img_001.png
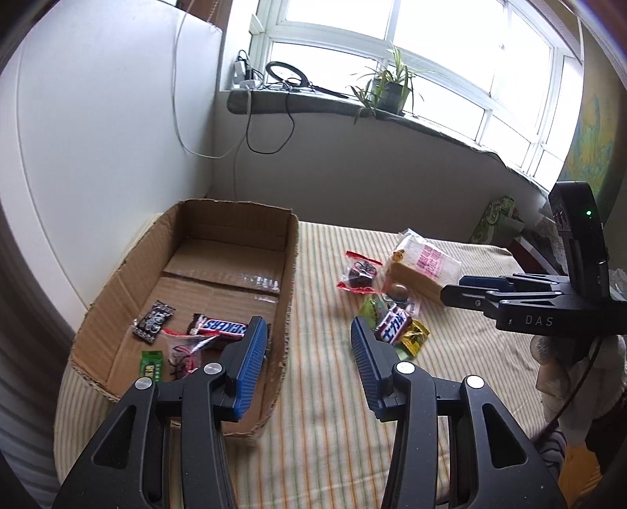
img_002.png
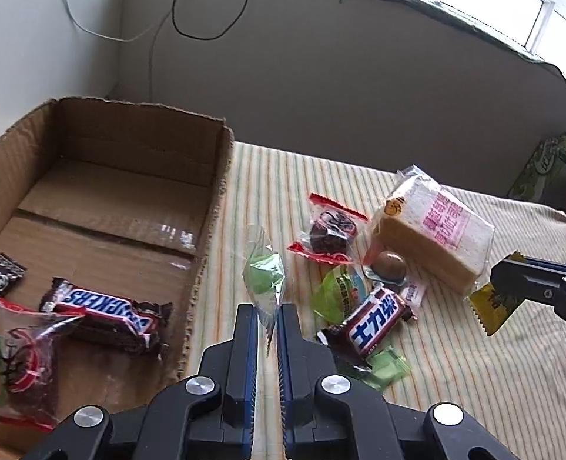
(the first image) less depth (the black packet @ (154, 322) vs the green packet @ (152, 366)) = the green packet
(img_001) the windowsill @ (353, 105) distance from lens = 591 mm
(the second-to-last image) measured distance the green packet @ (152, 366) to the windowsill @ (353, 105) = 743 mm
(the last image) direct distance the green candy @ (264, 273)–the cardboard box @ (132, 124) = 212 mm
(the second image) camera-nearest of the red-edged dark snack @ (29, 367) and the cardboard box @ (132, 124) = the red-edged dark snack
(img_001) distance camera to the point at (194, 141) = 502 mm
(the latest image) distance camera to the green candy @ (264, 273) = 128 mm
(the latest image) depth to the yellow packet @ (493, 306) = 183 mm
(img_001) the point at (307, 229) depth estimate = 389 mm
